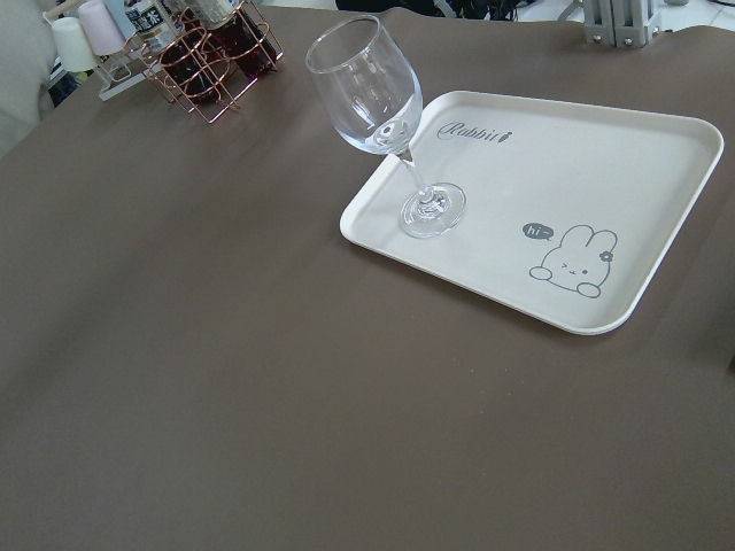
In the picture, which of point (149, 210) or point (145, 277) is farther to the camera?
point (149, 210)

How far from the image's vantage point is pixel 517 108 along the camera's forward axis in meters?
0.559

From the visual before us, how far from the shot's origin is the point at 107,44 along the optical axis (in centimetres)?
104.7

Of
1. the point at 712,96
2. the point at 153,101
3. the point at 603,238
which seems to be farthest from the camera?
the point at 153,101

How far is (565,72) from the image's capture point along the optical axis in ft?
1.835

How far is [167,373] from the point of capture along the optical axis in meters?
0.575

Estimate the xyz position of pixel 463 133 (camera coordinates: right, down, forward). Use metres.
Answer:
(0.103, -0.152, 0.577)

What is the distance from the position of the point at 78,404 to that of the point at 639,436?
22.78 inches

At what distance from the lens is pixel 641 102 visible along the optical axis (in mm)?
492

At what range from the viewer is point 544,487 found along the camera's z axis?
1.153 ft

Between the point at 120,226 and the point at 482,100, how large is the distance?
0.562m

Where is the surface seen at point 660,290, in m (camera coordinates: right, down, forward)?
(0.214, 0.013, 0.389)

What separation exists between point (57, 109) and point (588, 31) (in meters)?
1.201

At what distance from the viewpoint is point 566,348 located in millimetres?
397

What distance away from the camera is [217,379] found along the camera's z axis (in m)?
0.537

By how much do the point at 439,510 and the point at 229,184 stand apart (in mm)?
524

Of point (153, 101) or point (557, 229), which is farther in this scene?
point (153, 101)

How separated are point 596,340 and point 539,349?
41mm

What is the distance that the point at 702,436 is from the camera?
12.89 inches

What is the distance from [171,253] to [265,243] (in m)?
0.160

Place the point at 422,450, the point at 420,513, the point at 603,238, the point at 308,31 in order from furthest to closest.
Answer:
the point at 308,31 > the point at 603,238 > the point at 422,450 > the point at 420,513

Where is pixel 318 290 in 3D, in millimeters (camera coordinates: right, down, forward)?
(-51, 18, 544)

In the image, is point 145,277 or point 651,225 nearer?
point 651,225
